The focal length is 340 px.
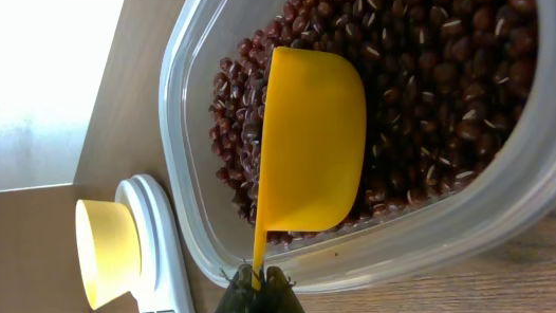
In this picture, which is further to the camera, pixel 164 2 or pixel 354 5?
pixel 164 2

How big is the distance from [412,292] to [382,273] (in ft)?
0.274

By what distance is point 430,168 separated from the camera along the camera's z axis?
0.358 ft

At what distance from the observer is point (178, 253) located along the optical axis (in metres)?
0.352

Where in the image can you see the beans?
(426, 53)

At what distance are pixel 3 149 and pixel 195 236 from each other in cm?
87.6

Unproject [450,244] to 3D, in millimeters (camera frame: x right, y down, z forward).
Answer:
(33, 17, 67)

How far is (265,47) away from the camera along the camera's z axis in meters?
0.146

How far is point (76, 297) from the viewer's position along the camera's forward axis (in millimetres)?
985

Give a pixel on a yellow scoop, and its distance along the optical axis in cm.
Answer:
(312,141), 10.6 cm

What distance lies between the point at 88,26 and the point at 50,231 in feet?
2.546

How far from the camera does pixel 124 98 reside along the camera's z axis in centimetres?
51.7

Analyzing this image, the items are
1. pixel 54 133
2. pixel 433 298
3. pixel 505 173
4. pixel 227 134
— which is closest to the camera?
pixel 505 173

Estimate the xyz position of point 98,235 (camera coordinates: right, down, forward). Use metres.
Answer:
(-0.176, 0.078, 0.330)

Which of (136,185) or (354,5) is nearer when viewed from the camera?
(354,5)

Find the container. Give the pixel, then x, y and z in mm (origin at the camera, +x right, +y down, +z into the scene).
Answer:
(553, 148), at (40, -1, 51)

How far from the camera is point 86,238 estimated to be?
0.410 metres

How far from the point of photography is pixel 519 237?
118 mm

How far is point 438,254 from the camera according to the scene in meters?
0.070

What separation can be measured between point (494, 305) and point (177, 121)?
0.153 metres
